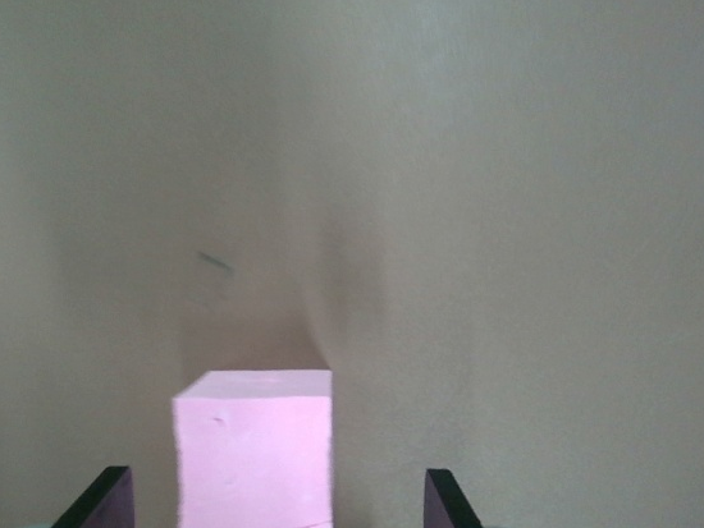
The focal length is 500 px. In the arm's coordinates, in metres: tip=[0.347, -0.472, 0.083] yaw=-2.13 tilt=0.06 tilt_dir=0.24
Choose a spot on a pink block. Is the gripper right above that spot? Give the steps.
Pink block: pixel (252, 431)
Spot straight below the gripper: (284, 476)
Gap right in the image ≈ -0.011 m
Gap up in the image ≈ 0.016 m
Image right, in the arm's axes = (cos(yaw), sin(yaw)) = (cos(-2.13), sin(-2.13)) = (-0.531, -0.848)
Image up, in the arm's axes = (-sin(yaw), cos(yaw)) = (0.848, -0.531)
Move = gap right × image right + gap up × image up = -0.011 × (-0.531, -0.848) + 0.016 × (0.848, -0.531) = (0.019, 0.001) m
Target = tip + move = (0.347, -0.472) + (0.019, 0.001) = (0.366, -0.471) m
Length of the move = √(0.019² + 0.001²) = 0.019 m
Lined up (within 0.02 m)? 0.019 < 0.02, so yes
